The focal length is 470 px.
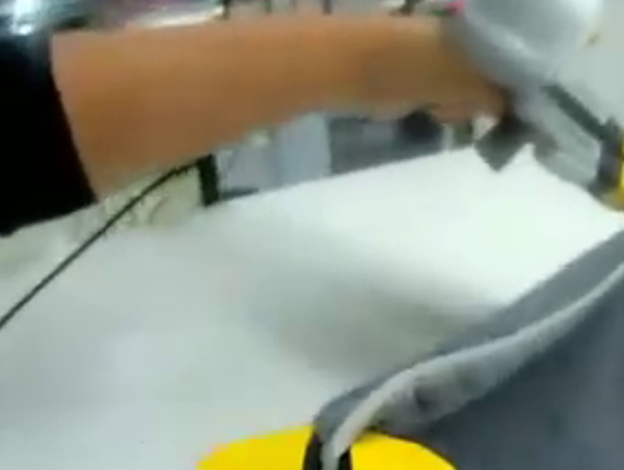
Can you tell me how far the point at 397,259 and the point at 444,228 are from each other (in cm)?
10.7

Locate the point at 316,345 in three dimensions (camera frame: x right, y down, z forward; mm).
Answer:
(3, 77, 321)

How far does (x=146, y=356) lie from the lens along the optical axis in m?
0.306

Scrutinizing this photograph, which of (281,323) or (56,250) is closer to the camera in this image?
(281,323)

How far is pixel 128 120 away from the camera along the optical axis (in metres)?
0.216

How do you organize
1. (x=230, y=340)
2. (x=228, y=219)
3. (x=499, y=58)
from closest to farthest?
1. (x=499, y=58)
2. (x=230, y=340)
3. (x=228, y=219)

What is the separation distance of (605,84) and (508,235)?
2.282 m

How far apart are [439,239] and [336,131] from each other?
182.7 centimetres

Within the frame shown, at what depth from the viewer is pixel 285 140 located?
2.378 meters

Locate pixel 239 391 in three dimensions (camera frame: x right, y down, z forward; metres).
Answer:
(-0.044, 0.096, 0.274)

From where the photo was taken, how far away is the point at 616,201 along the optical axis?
0.821 ft

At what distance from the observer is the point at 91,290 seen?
402 mm

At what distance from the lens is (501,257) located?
17.36 inches

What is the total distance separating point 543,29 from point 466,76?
5.5 cm

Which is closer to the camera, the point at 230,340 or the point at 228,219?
the point at 230,340

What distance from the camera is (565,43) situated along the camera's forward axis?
19.3 cm

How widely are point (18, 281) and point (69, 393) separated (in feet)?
0.709

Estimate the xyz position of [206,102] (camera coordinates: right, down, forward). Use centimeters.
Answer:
(-5.5, -6.8, 23.1)

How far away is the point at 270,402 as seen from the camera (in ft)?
0.866

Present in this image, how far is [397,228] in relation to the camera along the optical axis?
0.530 m

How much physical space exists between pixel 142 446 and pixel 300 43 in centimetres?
23.8

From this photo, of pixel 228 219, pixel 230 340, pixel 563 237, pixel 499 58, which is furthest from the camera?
pixel 228 219
